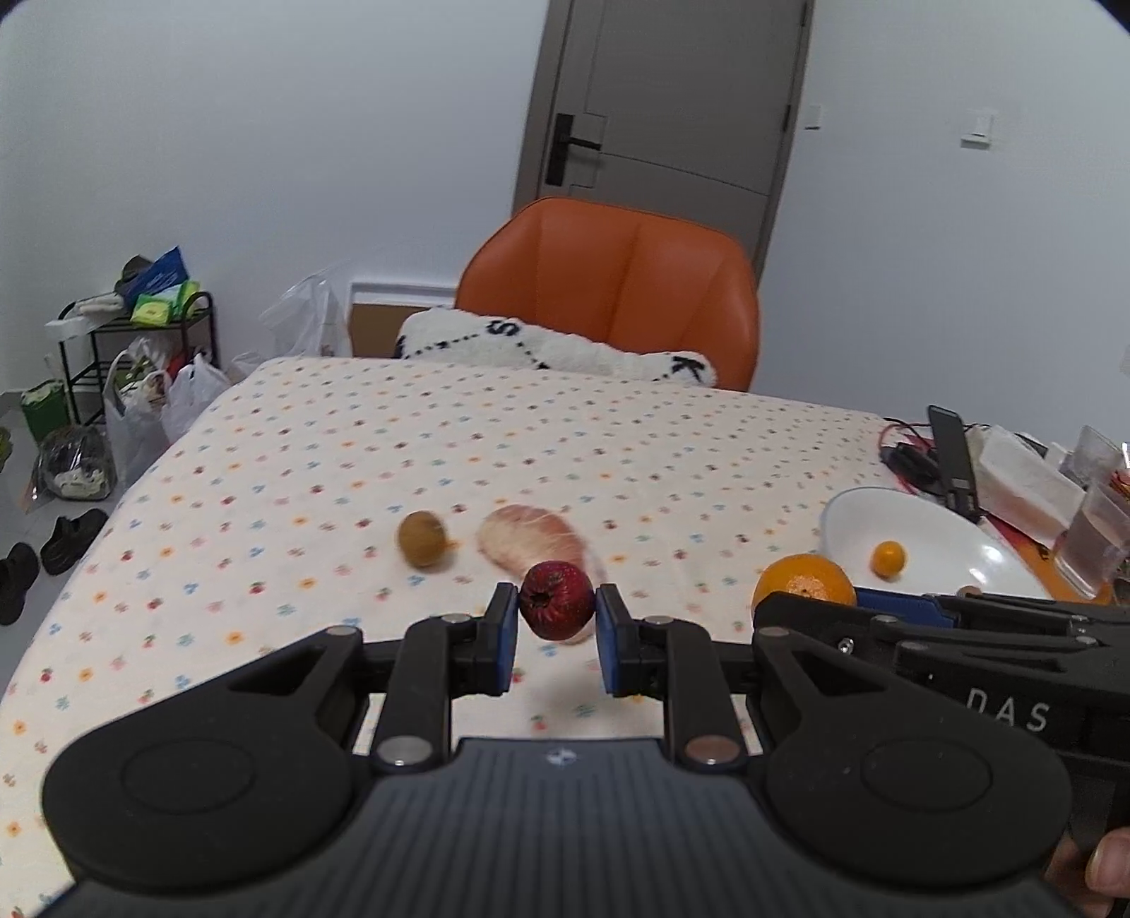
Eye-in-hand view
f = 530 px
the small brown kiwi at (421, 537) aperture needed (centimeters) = 2.4
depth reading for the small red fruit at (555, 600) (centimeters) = 15.0
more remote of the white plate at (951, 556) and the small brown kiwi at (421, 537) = white plate
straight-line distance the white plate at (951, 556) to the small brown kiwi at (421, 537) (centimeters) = 35.7
